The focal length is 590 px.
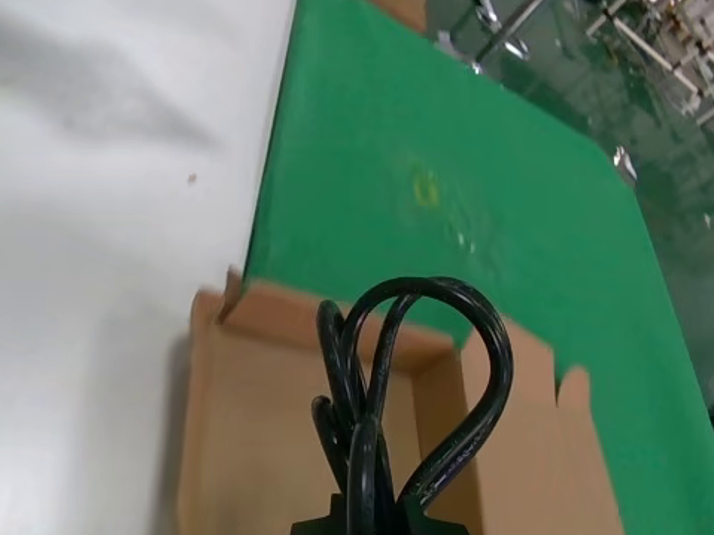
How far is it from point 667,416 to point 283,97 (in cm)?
54.9

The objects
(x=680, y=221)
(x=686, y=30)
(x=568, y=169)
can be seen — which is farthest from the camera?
(x=686, y=30)

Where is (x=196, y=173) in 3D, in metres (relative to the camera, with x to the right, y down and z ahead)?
(-0.131, -0.076, 0.476)

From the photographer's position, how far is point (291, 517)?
0.36m

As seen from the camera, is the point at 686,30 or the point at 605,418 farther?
the point at 686,30

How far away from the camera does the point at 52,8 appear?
1.594 feet

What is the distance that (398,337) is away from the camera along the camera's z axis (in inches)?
17.13

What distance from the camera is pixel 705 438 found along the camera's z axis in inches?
26.62

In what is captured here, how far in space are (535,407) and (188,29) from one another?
1.584 feet

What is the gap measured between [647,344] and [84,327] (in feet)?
2.12

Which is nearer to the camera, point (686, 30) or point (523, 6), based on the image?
point (523, 6)

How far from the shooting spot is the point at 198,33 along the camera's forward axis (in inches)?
22.47

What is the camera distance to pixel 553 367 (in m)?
0.60

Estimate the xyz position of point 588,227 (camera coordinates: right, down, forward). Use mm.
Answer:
(309, -53, 797)

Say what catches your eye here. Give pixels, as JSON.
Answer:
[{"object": "cord", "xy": [498, 365]}]

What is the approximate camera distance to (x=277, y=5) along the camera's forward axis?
0.67 m

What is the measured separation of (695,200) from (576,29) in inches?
54.06

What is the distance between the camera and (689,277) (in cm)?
301.7
